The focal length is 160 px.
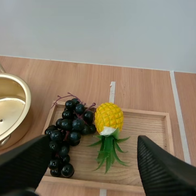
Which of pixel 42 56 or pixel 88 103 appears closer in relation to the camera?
pixel 88 103

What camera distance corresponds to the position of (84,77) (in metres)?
0.434

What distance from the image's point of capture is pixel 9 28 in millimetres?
399

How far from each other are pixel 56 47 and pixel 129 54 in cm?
19.4

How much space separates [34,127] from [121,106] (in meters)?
0.200

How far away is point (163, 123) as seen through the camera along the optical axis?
34.1 cm

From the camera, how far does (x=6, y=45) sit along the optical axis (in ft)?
1.468

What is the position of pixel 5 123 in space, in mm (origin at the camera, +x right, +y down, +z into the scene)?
(-199, 57, 359)

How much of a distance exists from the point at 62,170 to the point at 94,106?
14.2 centimetres

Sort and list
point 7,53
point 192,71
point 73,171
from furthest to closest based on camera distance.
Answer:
point 7,53, point 192,71, point 73,171

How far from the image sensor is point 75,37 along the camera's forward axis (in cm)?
39.6

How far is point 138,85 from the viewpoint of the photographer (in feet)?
1.358

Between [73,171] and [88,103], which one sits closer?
[73,171]

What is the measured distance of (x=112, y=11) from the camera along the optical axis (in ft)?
1.068

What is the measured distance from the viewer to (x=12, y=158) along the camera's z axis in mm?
79

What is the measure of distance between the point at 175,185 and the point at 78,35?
38.6cm

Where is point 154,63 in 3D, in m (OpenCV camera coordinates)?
(0.157, -0.096, 0.427)

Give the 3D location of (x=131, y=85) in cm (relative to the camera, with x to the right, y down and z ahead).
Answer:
(8.9, -3.3, 41.5)

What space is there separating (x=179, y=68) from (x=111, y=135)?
0.975 ft

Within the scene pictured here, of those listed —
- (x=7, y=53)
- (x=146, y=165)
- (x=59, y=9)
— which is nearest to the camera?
(x=146, y=165)

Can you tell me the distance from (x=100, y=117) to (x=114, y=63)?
0.207 meters

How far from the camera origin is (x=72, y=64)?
18.21 inches

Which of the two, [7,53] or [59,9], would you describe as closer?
[59,9]
